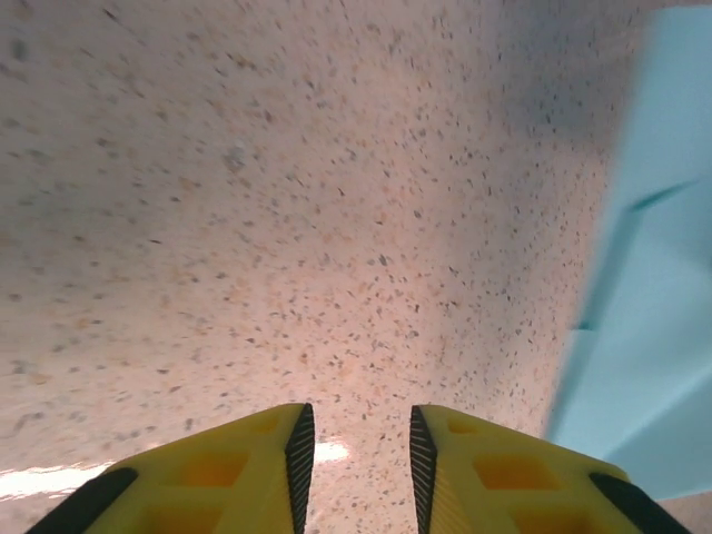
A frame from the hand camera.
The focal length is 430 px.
How much distance lies between point (170, 412) and point (310, 206), point to point?
Options: 3.5 inches | 1.7 inches
3.5 inches
Measure point (473, 206) to point (347, 325), straight line.
Options: 6.5 inches | 3.3 inches
3.3 inches
Depth-wise, which is further back, point (473, 206) or point (310, 206)?
Options: point (310, 206) | point (473, 206)
point (473, 206)
Find the distance between point (316, 27) and the camera.
Options: 20.6 inches | 37.4 inches | 11.4 inches | 6.3 inches
6.3 inches
